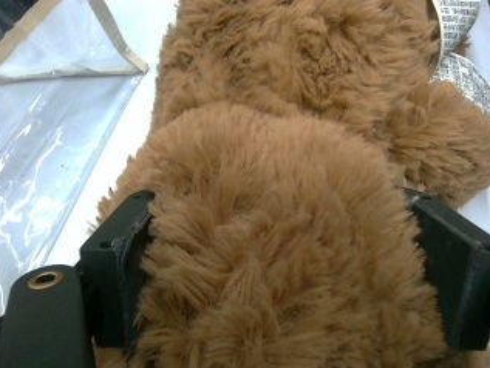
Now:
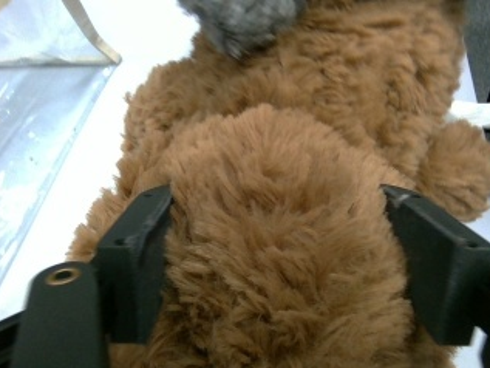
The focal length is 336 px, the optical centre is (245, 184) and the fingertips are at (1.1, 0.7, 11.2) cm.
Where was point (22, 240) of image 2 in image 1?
[51, 247]
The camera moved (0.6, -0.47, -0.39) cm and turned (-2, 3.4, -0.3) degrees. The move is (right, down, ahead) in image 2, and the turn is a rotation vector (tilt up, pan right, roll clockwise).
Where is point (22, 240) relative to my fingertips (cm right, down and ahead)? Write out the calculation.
Match in image 1: (51, 247)
Lens distortion: small
With the camera's turn undone = (51, 247) rotated by (2, -3.4, 0.3) degrees = (24, 236)
Shift in y = 236 - 240 = -4 px, too small to triangulate
Depth by eye ~ 22.9 cm
Right of the camera ~ -15.4 cm
Down from the camera ~ 3.8 cm
From the fingertips = (right, down, depth) - fingertips = (-15.4, 3.8, 22.9) - (1.1, 0.7, 11.2) = (-16.5, 3.1, 11.7) cm
Between the fingers? no
